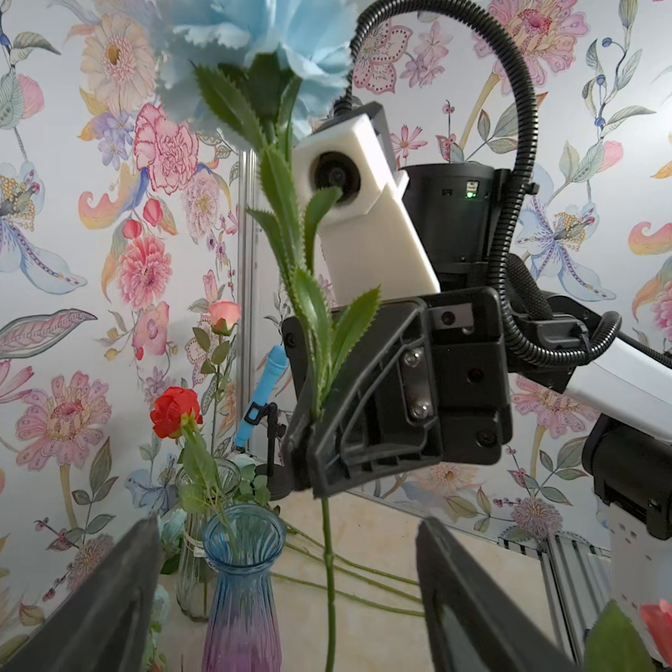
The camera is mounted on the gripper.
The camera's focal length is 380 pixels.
Prompt: For the gripper to line up with the blue carnation, what vertical move in the gripper's frame is needed?
Response: 11.1 centimetres up

Prompt: How far forward along the approach axis does the blue carnation sit relative to the gripper's fingertips?
Response: ~7.8 centimetres

Prompt: Operator check: the blue carnation left or right of TCP?
Response: left

